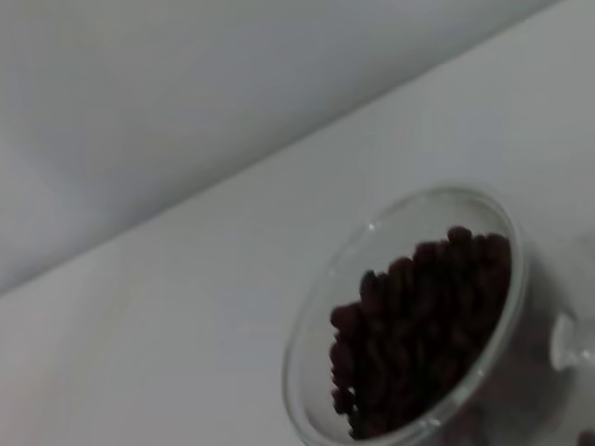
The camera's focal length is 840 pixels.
From the camera, how far is the point at 345,56 in cm? No need to be exact. Just the number. Answer: 49
Let me know the depth of the beans at pixel 417,328. Measure in cm. No need to be exact. Just the number. Answer: 25
Distance from camera: which is greater, the point at 547,228 or the point at 263,42? Answer: point at 263,42
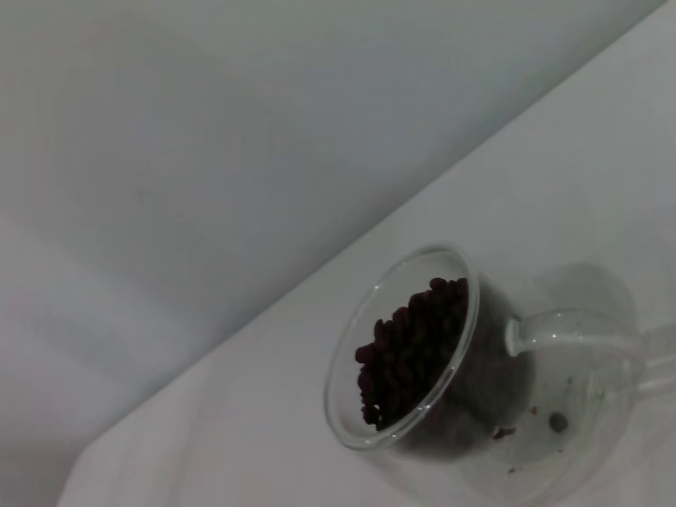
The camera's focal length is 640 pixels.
From the camera, how far is the point at 42,60 in cm? No need to be exact. Just the number. Answer: 45
Let me know the depth of the point at 218,79. Measure in cm. No need to be exact. Just the number. Answer: 45
Distance from camera: which is greater, the point at 264,380 or the point at 311,451? Answer: point at 264,380
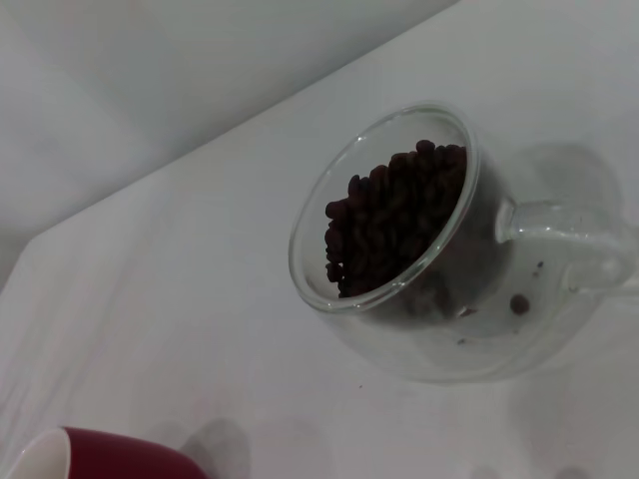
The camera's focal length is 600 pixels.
From the camera, how far is the point at 481,403 in cm? No need to be exact. Just the number. Answer: 24
Let me know the depth of the loose bean at pixel 519,304. Measure in cm. No need to be exact. Just the number. Answer: 25
Distance from camera: which is greater, the point at 47,290 or the point at 478,250? Answer: point at 47,290
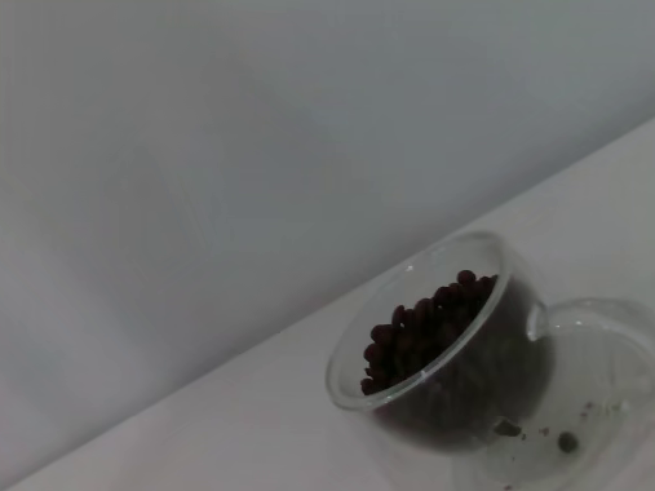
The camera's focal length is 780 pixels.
From the camera, how far is the point at 420,113 in cm? No need to be exact. Just the number. Answer: 52
Let me know the depth of the point at 536,123. Measure in cm. No need to be exact. Just the number. Answer: 50
Distance from camera: which is greater, the point at 563,354 or the point at 322,370? Answer: point at 322,370
